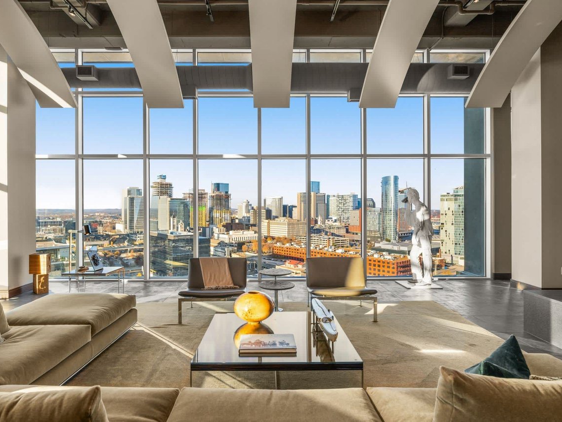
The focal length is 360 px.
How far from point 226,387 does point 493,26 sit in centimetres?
783

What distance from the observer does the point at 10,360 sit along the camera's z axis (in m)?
2.34

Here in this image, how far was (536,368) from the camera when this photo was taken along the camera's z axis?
223 centimetres

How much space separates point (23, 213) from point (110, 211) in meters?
1.59

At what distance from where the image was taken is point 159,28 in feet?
17.7

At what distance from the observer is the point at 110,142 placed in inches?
302

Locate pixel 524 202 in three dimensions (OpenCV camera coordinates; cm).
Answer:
(446, -15, 665)

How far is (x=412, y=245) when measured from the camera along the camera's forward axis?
735cm

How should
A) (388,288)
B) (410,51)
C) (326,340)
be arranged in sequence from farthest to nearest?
(388,288) > (410,51) > (326,340)

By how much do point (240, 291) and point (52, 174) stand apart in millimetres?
5575

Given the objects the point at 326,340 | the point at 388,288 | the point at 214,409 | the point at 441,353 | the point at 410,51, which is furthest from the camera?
the point at 388,288

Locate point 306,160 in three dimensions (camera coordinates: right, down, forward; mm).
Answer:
(560, -1117, 7832)

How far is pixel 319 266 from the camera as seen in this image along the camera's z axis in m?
5.43

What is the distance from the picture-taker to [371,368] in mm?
3313

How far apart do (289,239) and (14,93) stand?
233 inches

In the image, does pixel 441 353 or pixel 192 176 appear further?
pixel 192 176

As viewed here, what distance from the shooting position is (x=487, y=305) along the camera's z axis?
5.68 m

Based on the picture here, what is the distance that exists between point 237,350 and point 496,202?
7156 millimetres

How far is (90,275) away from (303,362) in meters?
4.97

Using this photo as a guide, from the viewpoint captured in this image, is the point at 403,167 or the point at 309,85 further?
the point at 403,167

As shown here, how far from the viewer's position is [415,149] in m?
7.95

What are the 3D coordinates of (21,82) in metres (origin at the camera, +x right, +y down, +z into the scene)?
(-4.82, -2.38, 6.50)

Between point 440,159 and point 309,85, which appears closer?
point 309,85
